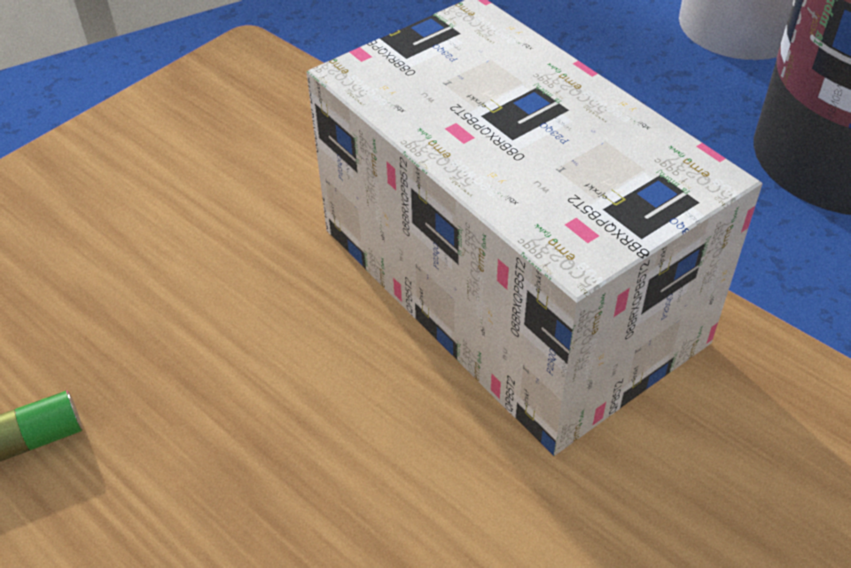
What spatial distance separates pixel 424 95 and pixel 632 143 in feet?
0.224

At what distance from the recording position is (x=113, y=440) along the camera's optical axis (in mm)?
323

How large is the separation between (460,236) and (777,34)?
0.236 meters

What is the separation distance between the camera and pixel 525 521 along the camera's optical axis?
30.1 centimetres

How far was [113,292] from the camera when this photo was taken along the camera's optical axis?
0.366m

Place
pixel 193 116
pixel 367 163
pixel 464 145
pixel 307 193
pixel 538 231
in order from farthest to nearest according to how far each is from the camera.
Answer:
pixel 193 116, pixel 307 193, pixel 367 163, pixel 464 145, pixel 538 231

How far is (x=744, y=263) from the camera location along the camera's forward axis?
372mm

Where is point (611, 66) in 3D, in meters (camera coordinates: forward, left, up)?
(0.456, -0.086, 0.100)

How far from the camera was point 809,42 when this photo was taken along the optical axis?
358mm

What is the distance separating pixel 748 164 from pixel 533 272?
7.05 inches

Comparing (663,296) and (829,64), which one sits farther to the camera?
(829,64)

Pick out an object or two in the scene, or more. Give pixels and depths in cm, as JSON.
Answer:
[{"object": "box", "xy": [527, 213], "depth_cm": 28.2}]

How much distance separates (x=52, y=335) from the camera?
0.353 m

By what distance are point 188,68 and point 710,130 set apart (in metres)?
0.238

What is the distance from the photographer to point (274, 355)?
345mm

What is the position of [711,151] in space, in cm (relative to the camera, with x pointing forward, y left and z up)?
(29.8, -8.6, 4.0)

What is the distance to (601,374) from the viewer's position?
0.300 metres

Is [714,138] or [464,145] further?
[714,138]
